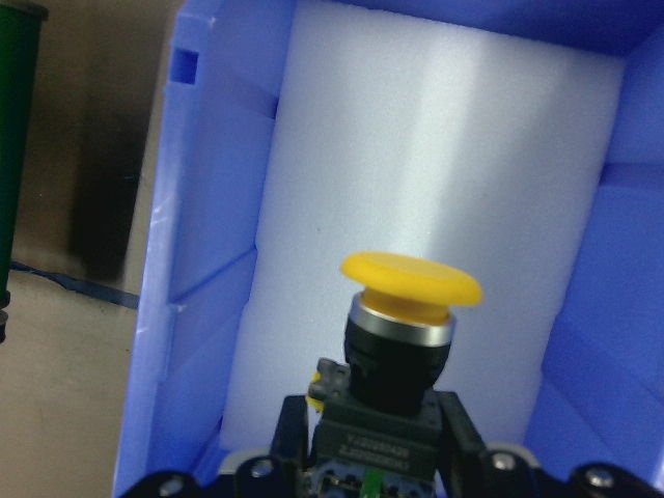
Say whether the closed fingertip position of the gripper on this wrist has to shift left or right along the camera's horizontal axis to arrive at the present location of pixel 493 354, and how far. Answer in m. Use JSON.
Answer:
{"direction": "right", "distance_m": 0.075}

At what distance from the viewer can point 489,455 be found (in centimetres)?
11.2

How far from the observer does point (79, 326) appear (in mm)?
300

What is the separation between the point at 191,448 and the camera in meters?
0.246

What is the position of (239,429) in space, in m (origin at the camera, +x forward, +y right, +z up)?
(0.288, -0.057, -0.107)

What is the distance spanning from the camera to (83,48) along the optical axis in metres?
0.276

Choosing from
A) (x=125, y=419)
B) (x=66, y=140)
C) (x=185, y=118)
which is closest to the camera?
(x=185, y=118)

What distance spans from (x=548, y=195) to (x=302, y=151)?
13.0cm

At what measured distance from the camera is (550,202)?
0.250 metres

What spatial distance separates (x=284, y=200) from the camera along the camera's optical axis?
0.263 m

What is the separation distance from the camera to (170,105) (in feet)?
0.554

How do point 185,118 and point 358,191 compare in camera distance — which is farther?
point 358,191

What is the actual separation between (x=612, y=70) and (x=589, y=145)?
0.039m

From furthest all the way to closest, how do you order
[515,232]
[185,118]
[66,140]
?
[66,140] → [515,232] → [185,118]

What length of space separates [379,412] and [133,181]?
8.66 inches

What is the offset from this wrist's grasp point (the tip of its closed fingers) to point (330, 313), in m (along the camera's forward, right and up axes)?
(0.111, -0.014, 0.021)

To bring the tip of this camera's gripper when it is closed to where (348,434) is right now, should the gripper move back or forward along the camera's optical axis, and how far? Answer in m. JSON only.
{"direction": "back", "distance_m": 0.032}

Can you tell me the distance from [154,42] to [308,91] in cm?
9.6

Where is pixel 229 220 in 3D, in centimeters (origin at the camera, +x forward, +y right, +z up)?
(22.8, -4.9, 1.3)

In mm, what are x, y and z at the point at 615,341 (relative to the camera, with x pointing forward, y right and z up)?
(214, 125, -41)

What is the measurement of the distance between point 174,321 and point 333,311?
10.3cm

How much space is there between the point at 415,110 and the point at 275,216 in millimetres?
93

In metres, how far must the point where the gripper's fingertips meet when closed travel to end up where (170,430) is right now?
0.102

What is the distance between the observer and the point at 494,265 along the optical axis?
0.842ft

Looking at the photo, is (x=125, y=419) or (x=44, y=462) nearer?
(x=125, y=419)

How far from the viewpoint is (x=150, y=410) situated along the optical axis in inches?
7.51
